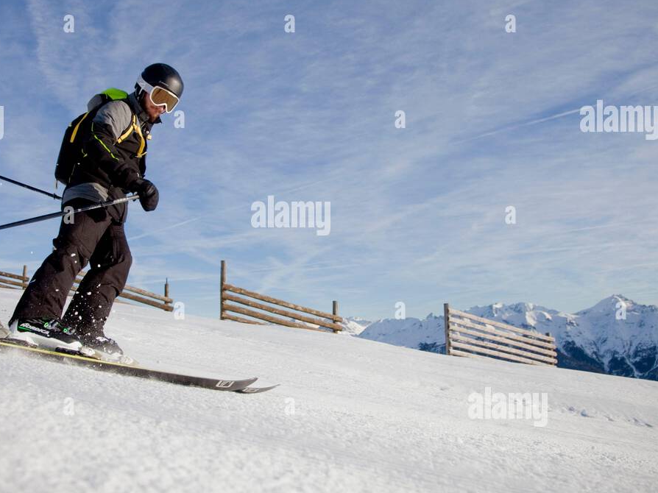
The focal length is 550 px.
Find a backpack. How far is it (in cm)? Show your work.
Position in the image: (80, 136)
Edge pixels: (54, 177), (111, 89)
Apparent size = sqrt((111 - 54)^2 + (177 - 89)^2) = 105 px
True size ≈ 60.1 cm
Depth = focal length * true size / apparent size = 550 * 60.1 / 105 = 314.8 cm
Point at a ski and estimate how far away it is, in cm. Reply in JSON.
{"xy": [67, 355], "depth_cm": 278.7}
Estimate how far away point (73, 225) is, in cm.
295.2
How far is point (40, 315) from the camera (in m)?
2.845
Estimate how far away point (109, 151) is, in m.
3.017
